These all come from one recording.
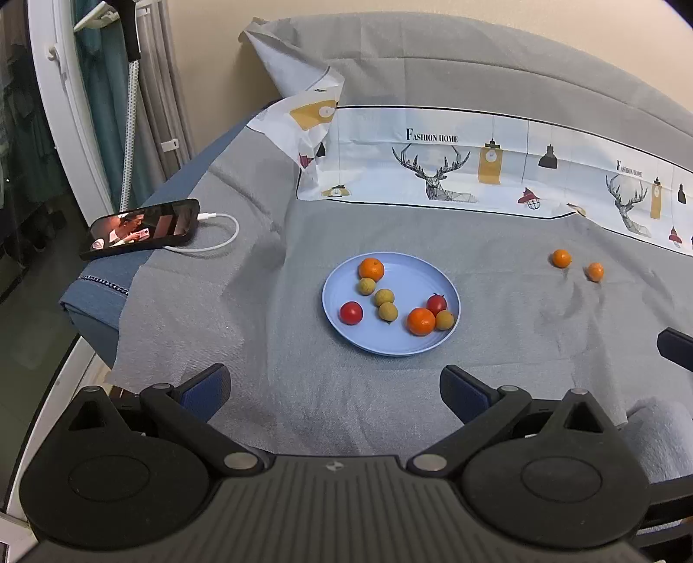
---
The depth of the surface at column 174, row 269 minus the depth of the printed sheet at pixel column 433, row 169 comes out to -42.7 centimeters.
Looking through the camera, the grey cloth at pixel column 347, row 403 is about 35.9 centimeters away.
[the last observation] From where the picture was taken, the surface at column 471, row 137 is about 66.6 centimeters away.
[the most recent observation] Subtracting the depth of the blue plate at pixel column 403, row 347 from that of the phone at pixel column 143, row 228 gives -8.7 centimeters.
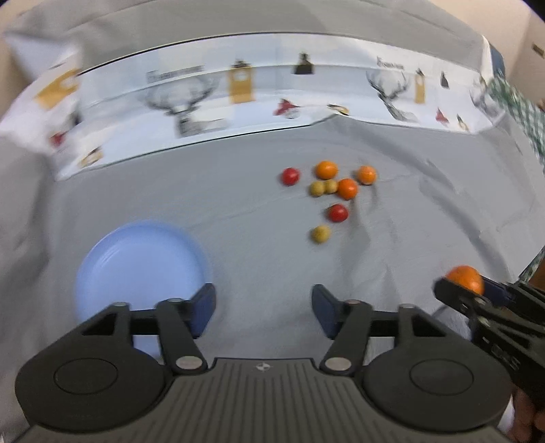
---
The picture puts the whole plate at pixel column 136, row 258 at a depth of 32.9 centimeters.
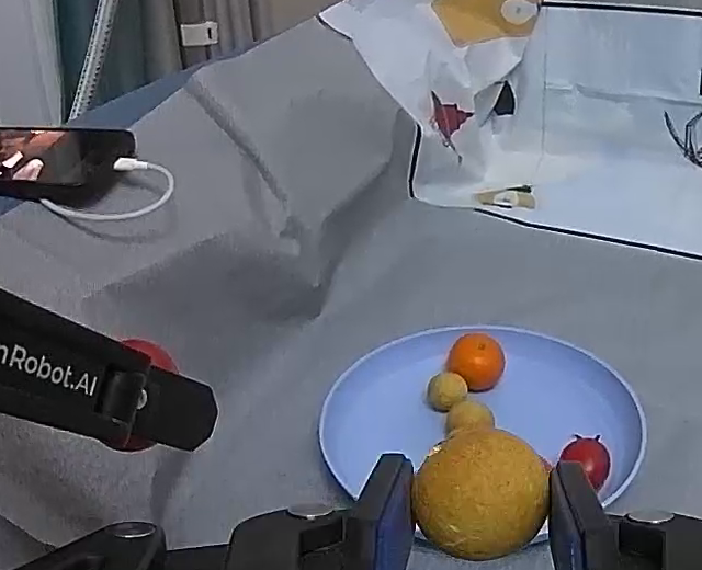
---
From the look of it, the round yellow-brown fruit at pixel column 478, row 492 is 12.4 centimeters from the camera.
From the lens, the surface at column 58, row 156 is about 51.1 centimeters away.
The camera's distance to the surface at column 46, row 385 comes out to 13.6 centimeters.
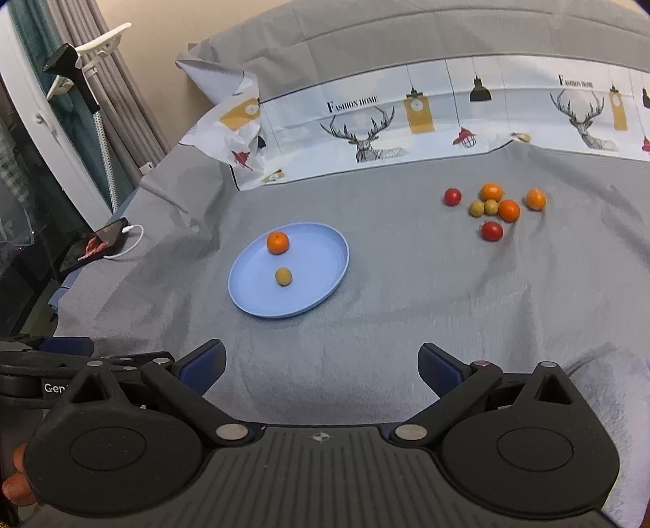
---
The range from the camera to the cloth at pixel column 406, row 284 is 40.5 centimeters.
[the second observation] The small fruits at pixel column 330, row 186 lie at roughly 42.9 centimeters from the camera.
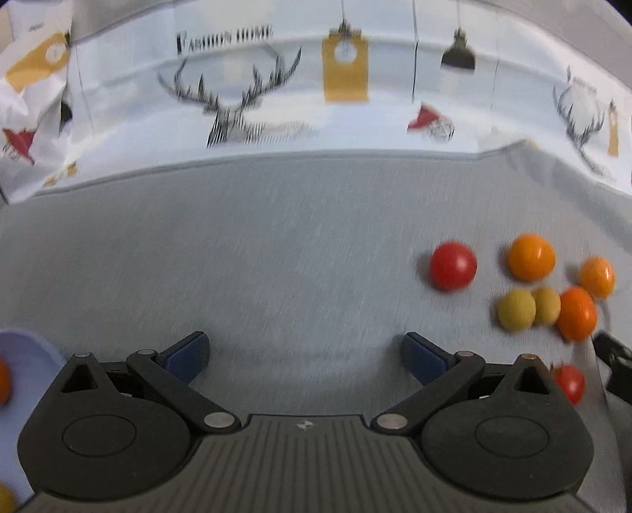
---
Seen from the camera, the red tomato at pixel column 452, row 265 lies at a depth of 15.4 centimeters.
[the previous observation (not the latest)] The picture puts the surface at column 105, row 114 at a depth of 66.2 centimeters.
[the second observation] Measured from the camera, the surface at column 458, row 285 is 21.4 centimeters away.
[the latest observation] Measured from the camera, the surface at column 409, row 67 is 31.2 centimeters away.
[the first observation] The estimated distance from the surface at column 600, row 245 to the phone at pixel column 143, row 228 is 84.5 centimeters.
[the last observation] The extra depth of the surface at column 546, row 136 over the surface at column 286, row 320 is 17.4 centimeters.
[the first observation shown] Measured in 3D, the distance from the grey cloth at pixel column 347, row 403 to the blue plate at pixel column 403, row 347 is 10.7 centimeters.
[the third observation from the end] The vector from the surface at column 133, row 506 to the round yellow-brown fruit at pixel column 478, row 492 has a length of 37.1 centimeters.
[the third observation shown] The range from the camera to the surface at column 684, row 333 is 57.4 centimeters.
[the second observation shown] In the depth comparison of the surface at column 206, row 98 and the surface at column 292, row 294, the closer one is the surface at column 292, row 294.
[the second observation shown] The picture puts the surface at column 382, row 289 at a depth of 32.2 centimeters.
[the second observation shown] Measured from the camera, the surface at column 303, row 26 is 47.0 centimeters away.
